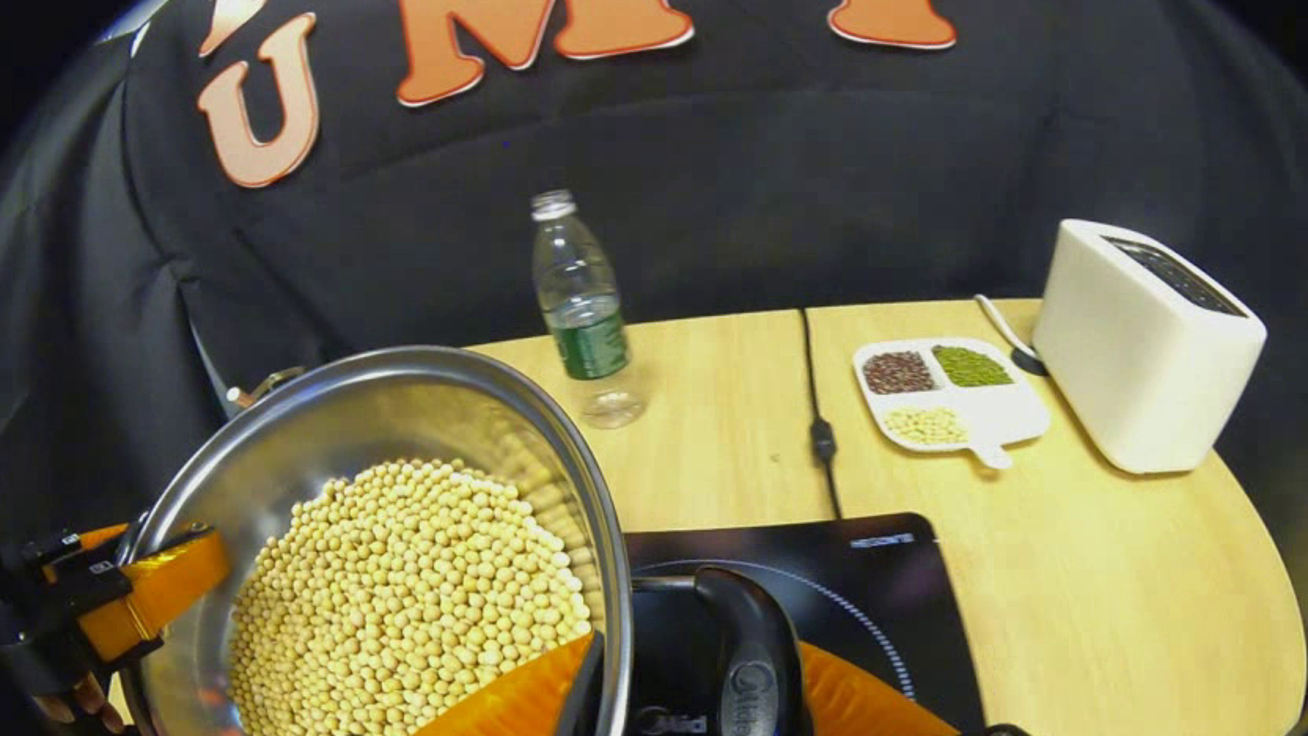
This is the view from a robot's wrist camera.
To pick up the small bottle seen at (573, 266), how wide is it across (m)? 0.063
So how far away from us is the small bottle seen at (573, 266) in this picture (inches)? 14.2
